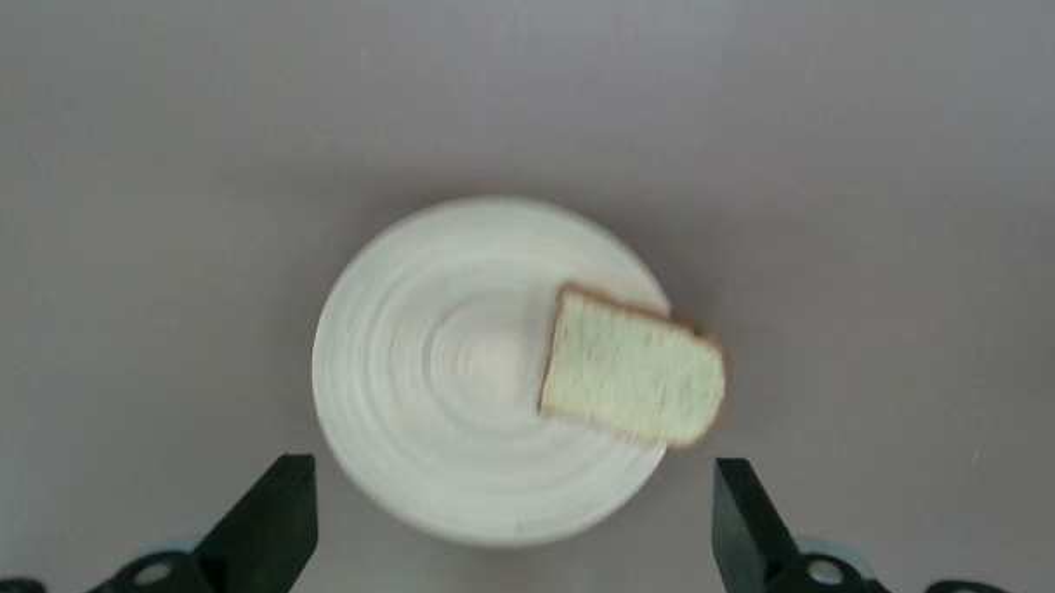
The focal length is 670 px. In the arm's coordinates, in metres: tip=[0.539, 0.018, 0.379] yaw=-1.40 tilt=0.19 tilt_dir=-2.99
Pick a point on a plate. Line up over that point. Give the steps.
Plate: at (434, 382)
Going straight down, the gripper lands at: (548, 161)
Offset right in the picture: about -0.101 m
Offset up in the picture: about -0.185 m
Picture right, in the arm's axes = (cos(yaw), sin(yaw)) = (cos(-1.40), sin(-1.40)) = (0.170, -0.985)
Picture up, in the arm's axes = (-sin(yaw), cos(yaw)) = (0.985, 0.170)
Move = offset right * picture right + offset up * picture up = -0.101 * (0.170, -0.985) + (-0.185) * (0.985, 0.170) = (-0.199, 0.068) m
Target = tip + move = (0.539, 0.018) + (-0.199, 0.068) = (0.340, 0.086) m
Length of the move = sqrt((-0.199)^2 + 0.068^2) = 0.210 m
Lined up before the move (within 0.02 m)? 0.210 >= 0.02, so no
